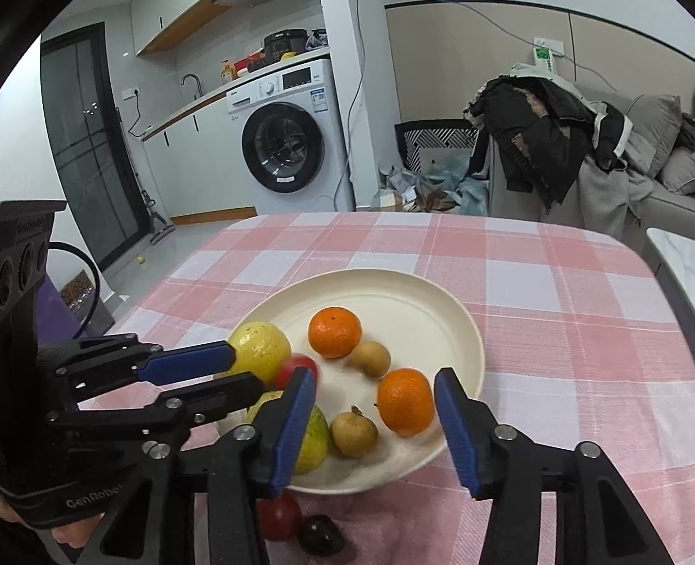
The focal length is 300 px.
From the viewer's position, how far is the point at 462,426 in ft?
0.250

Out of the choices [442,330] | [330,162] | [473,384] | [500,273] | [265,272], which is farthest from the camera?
[330,162]

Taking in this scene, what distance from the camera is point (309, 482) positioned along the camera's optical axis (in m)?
0.136

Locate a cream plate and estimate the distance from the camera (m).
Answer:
(424, 307), 0.235 m

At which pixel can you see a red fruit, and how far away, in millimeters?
(280, 516), 112 millimeters

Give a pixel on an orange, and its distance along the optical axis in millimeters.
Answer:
(405,400), 145 millimeters

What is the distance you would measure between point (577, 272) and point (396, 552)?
30.2 centimetres

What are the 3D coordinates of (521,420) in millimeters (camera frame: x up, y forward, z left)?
(-86, 149, -109)

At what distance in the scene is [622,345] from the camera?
6.39 inches

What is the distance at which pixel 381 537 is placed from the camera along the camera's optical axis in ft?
0.373

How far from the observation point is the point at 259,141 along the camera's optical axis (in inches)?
52.84

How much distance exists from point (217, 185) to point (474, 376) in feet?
6.368

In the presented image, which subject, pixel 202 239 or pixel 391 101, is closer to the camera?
pixel 391 101

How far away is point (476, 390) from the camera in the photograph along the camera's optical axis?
14.9cm

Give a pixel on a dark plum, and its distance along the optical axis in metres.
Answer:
[321,533], 0.107 metres

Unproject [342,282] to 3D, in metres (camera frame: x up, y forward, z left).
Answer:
(0.000, 0.273, 0.004)

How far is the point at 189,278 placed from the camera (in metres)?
0.398

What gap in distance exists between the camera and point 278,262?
1.223 feet

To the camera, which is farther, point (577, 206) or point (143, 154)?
point (143, 154)

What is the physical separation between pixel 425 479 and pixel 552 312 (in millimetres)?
177

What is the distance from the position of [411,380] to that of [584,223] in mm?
1025
